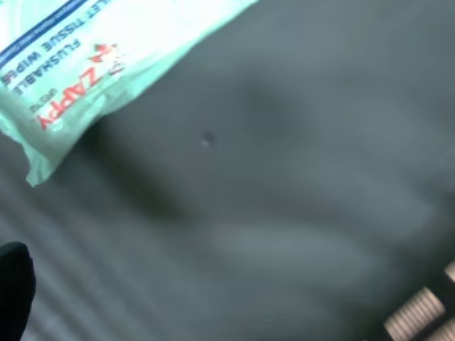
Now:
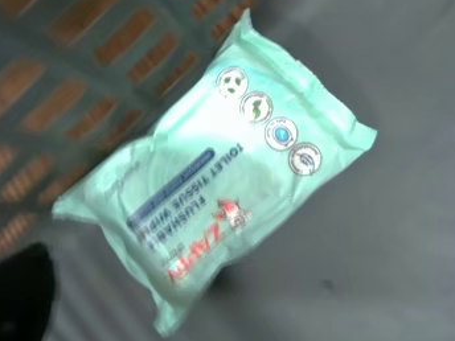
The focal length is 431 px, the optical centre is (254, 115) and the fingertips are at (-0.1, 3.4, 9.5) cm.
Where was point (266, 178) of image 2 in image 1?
[148, 22]
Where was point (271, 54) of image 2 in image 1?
out of view
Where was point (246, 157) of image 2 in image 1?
out of view
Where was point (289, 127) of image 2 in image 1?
out of view
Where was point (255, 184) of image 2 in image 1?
[136, 28]
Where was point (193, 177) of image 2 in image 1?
[67, 19]
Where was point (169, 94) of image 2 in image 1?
out of view
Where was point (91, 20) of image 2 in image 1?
out of view
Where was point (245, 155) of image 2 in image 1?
out of view
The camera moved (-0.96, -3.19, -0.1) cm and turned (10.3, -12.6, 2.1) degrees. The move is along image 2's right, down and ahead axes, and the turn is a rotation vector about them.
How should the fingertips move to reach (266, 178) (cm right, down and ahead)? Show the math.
Same point in image 1: (148, 22)
Lens distortion: small
Corrected for the turn = (148, 22) rotated by (-10.3, 12.6, -2.1) degrees = (244, 105)
Disparity in y = 105 - 178 = -73 px
Pixels from centre = 105 - 115 = -10 px
Depth = (focal length × move down - pixels from centre × move ahead) / disparity = (431 × (-3.19) - (-10) × (-0.1)) / (-73) = (-1374.89 - 1) / (-73) = -1375.89 / (-73) = 18.8 cm
Right of the camera = (x - centre x) × depth / focal length = (266 - 254) × 18.8 / 431 = 0.5 cm
Down from the camera = (y - centre y) × depth / focal length = (178 - 115) × 18.8 / 431 = 2.7 cm
Offset = (right, down, depth) - fingertips = (0.5, 2.7, 18.8) - (-0.1, 3.4, 9.5) = (0.6, -0.7, 9.3) cm
Between the fingers? no
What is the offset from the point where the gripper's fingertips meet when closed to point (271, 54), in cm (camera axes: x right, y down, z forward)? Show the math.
Same point in image 1: out of view, so can't triangulate
Estimated depth ≈ 19.2 cm
Right of the camera = (x - centre x) × depth / focal length = (271 - 254) × 19.2 / 431 = 0.8 cm
Down from the camera = (y - centre y) × depth / focal length = (54 - 115) × 19.2 / 431 = -2.7 cm
Offset = (right, down, depth) - fingertips = (0.8, -2.7, 19.2) - (-0.1, 3.4, 9.5) = (0.9, -6.1, 9.7) cm
Between the fingers? no
